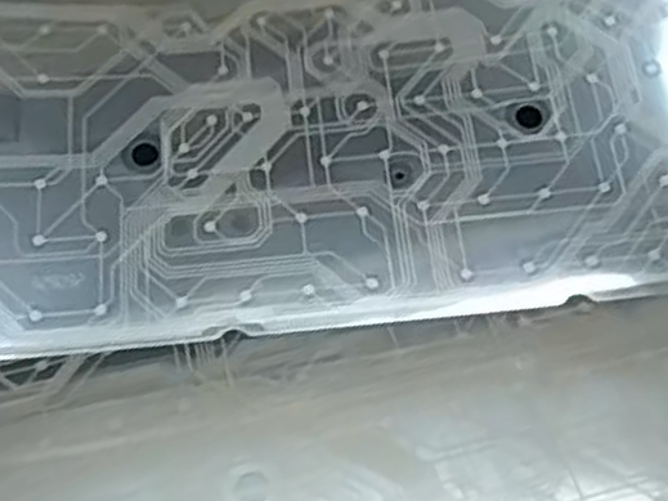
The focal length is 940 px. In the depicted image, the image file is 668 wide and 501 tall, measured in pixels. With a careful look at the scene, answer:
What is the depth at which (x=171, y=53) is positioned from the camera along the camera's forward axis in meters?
0.314

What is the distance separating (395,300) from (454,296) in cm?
1.8

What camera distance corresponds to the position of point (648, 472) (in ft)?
0.829

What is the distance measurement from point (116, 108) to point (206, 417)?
108 mm

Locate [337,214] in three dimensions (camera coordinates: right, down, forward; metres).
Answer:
(0.001, -0.012, 0.291)

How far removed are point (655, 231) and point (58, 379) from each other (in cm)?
18.3

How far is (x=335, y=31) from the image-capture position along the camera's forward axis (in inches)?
12.50

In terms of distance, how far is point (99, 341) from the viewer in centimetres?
27.7

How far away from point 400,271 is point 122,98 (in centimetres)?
10.9

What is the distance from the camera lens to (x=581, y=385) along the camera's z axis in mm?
267

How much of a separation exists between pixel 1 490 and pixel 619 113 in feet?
0.704

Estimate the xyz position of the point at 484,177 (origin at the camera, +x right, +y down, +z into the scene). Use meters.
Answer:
(0.047, -0.024, 0.296)

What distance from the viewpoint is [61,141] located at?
29.9 cm

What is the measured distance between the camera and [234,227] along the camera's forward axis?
0.291 metres

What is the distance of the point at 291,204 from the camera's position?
11.53 inches

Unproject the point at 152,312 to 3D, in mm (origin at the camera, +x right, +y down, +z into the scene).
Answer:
(-54, 17, 280)

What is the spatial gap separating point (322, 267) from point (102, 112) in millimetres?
91

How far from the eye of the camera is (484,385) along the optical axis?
0.267m
